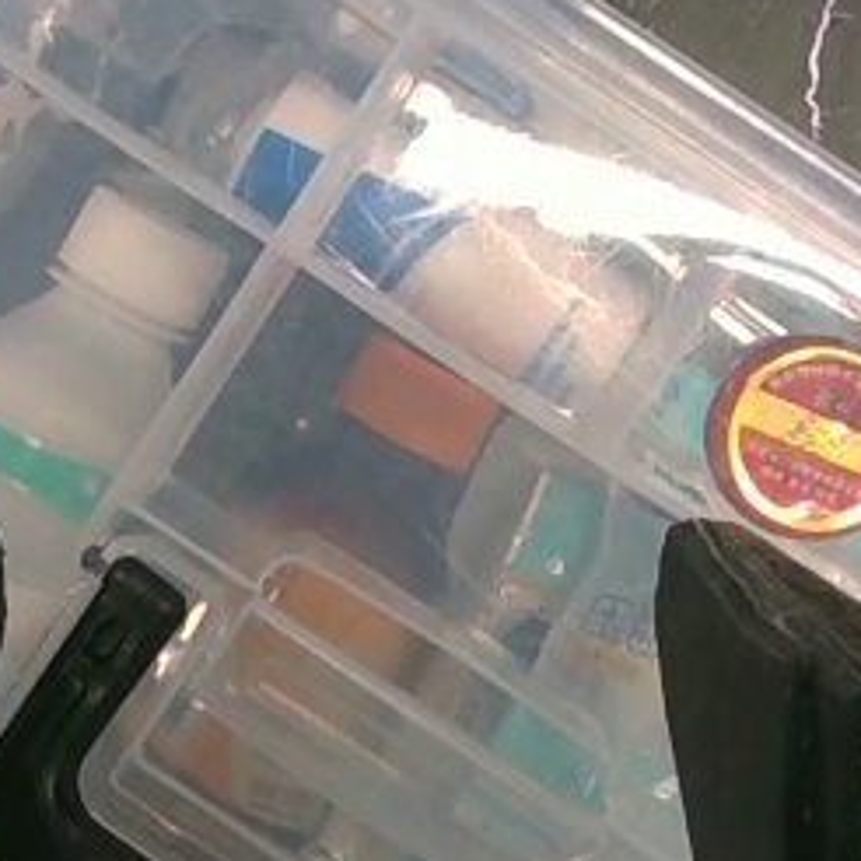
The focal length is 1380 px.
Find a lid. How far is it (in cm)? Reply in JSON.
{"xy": [131, 253], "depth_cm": 15.7}
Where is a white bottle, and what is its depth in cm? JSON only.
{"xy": [61, 379], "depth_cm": 15.9}
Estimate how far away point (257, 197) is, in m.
0.156
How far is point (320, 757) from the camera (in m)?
0.158
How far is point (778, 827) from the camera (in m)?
0.106
